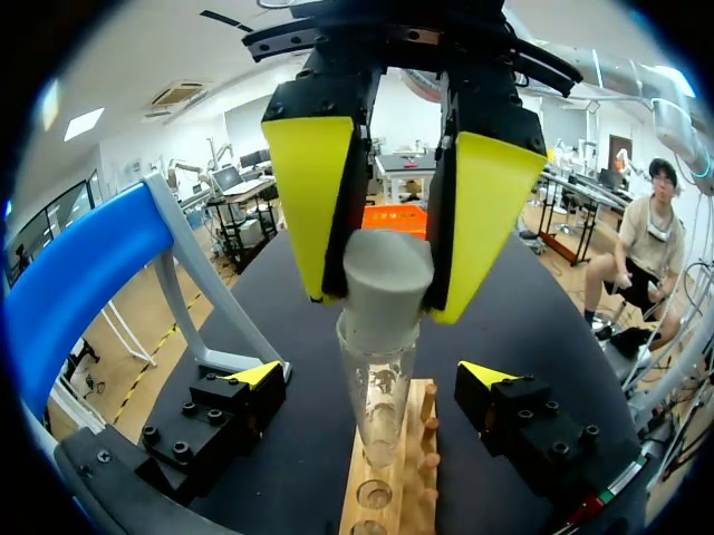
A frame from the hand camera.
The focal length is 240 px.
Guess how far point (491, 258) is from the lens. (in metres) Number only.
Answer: 0.067
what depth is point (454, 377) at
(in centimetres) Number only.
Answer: 25.5
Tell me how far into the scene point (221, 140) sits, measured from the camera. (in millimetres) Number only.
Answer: 4368
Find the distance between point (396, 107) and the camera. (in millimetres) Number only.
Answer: 3901
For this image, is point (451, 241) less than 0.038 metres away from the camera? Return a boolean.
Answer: false
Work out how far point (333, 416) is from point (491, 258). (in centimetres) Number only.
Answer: 23.9
